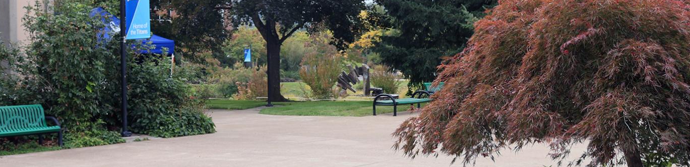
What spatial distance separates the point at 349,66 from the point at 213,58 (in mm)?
7946

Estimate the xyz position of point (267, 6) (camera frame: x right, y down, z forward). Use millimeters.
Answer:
(-2253, -2247, 22880)

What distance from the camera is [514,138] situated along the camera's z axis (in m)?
5.39

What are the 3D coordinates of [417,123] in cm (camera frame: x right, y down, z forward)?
(57, 32, 612)

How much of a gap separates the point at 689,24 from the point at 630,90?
0.71m

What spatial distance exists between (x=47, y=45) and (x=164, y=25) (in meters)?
15.3

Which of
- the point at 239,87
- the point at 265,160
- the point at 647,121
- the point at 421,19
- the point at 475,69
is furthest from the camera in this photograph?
the point at 239,87

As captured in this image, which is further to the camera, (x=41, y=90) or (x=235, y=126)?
(x=235, y=126)

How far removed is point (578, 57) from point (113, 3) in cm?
1042

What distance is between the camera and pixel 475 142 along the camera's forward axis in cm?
549

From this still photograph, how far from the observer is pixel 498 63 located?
18.6 feet

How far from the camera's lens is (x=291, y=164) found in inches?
385

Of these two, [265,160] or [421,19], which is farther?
[421,19]

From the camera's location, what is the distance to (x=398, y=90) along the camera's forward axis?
33.3 meters

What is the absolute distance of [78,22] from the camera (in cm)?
1273

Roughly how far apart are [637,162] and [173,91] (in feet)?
31.9

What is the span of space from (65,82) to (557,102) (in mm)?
9303

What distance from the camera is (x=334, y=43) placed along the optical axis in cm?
2849

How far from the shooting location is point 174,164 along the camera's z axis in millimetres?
9903

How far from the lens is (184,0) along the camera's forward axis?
2465 centimetres

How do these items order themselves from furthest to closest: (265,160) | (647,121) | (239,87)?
(239,87) → (265,160) → (647,121)

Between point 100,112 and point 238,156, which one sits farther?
point 100,112

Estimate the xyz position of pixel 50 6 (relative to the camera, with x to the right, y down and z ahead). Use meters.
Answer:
(-4.91, -1.29, 13.12)
